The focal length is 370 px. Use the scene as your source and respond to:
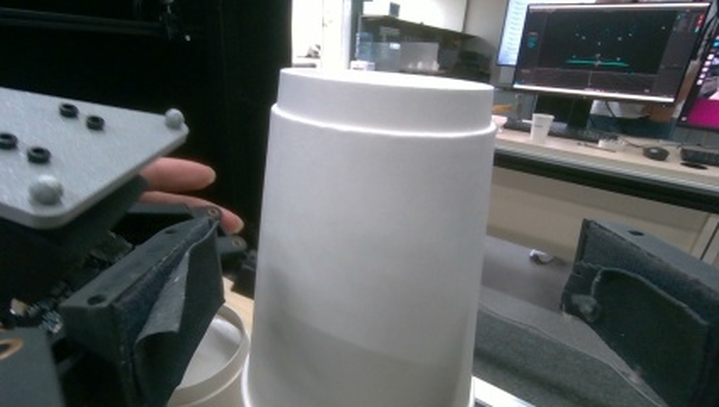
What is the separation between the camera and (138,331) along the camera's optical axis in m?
0.061

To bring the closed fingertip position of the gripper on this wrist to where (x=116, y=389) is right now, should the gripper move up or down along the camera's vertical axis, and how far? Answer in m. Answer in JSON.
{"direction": "down", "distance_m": 0.021}

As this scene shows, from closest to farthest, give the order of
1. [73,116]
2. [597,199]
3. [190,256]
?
[190,256] → [73,116] → [597,199]

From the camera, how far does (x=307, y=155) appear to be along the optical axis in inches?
3.40

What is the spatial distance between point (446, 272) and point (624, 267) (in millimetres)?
37

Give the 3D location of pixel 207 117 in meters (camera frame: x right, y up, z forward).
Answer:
(-0.603, 0.350, 1.474)

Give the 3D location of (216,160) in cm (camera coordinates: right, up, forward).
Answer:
(-58.7, 18.6, 152.3)

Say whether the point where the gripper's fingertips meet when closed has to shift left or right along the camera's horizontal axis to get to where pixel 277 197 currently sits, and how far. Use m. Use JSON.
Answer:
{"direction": "left", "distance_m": 0.030}

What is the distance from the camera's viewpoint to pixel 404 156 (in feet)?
0.264

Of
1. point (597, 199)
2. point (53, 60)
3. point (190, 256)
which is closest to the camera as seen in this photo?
point (190, 256)

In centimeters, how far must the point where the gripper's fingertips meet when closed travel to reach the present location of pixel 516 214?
147.2

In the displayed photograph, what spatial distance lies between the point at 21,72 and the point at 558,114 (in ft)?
6.595

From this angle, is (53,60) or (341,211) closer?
(341,211)

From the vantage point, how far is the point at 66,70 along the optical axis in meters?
1.129

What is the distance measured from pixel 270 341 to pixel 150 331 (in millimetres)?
50

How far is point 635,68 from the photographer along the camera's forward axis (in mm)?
1481

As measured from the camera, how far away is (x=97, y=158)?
9.8cm

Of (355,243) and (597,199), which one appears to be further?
(597,199)

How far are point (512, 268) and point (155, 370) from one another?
2184 mm

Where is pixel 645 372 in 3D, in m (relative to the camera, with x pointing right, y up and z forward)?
(0.057, -0.033, 0.072)

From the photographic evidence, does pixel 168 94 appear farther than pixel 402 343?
Yes

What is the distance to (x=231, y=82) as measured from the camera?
1.418 metres

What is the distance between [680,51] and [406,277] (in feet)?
6.195

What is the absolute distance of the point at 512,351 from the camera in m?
1.445

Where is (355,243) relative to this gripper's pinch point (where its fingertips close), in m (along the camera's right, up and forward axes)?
(-0.010, -0.001, -0.026)

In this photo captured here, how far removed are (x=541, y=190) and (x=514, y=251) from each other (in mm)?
938

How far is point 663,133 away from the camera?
1611 mm
